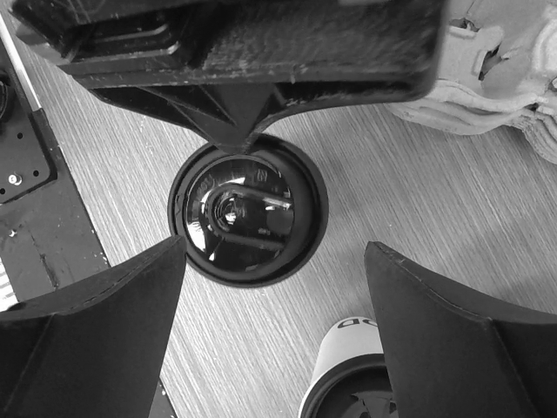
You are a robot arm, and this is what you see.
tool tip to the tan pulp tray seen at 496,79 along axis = 0.137 meters
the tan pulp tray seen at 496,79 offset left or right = 0.152 meters to the right
